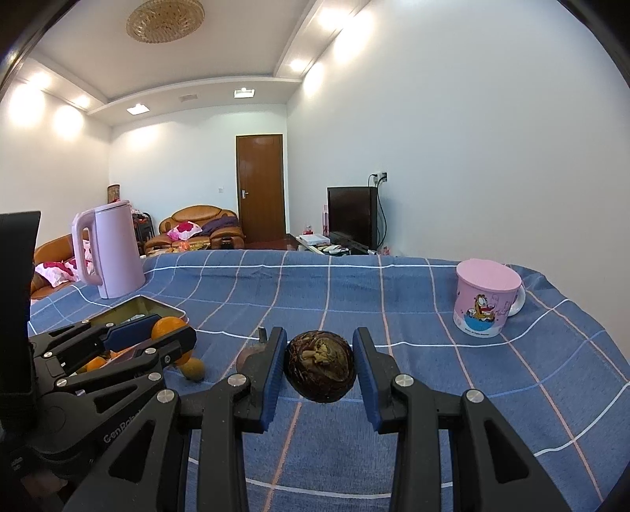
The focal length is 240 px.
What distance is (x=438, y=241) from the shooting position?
1.223 metres

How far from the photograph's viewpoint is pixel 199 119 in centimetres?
339.2

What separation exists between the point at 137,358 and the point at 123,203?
50.7 centimetres

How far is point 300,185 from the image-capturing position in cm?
358.2

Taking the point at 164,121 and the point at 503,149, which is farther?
the point at 164,121

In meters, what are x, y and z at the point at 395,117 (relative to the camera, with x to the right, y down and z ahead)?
(0.520, -1.033, 1.335)

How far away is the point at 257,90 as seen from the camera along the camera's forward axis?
3110 mm

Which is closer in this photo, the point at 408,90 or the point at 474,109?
the point at 474,109

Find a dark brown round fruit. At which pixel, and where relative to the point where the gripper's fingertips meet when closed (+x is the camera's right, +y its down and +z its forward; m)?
(319,366), offset (0.000, 0.005, -0.030)

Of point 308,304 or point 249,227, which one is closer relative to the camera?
point 308,304

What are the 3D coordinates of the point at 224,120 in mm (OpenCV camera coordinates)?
(-1711, -2764, 3566)

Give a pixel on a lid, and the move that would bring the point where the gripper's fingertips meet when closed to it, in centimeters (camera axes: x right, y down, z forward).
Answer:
(489, 274), offset (23.4, -3.2, 14.3)

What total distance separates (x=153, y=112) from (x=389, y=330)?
16.506 ft

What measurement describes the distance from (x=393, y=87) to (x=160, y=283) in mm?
1742

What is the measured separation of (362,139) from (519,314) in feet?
6.192

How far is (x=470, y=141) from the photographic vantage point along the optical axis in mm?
867

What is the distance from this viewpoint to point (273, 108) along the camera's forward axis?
3802 millimetres

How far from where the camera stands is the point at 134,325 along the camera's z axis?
14.0 cm

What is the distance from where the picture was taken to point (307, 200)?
10.910 ft

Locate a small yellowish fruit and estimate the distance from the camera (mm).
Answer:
(192, 368), 214 mm
